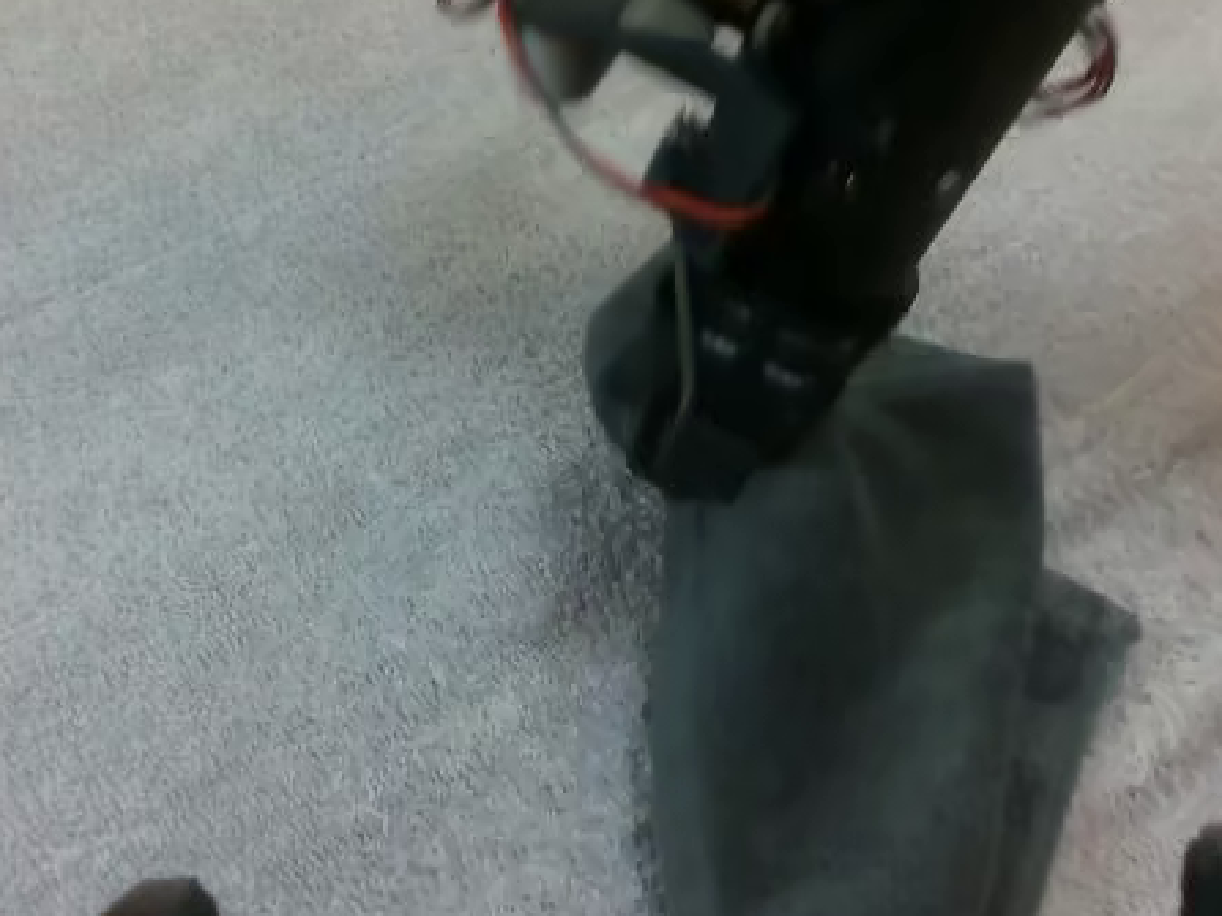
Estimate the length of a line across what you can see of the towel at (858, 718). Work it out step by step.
Real size ≈ 12.2 cm
Edges: (648, 717), (1091, 721)
Apparent size = √((1091 - 648)² + (721 - 717)²) = 443 px
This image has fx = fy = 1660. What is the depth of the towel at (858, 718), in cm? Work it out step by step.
Depth = focal length × real size / apparent size = 1660 × 12.2 / 443 = 45.7 cm
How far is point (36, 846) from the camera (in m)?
0.403
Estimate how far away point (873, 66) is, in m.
0.316
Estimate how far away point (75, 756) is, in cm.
41.4
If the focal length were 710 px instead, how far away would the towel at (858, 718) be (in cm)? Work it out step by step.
Depth = focal length × real size / apparent size = 710 × 12.2 / 443 = 19.6 cm
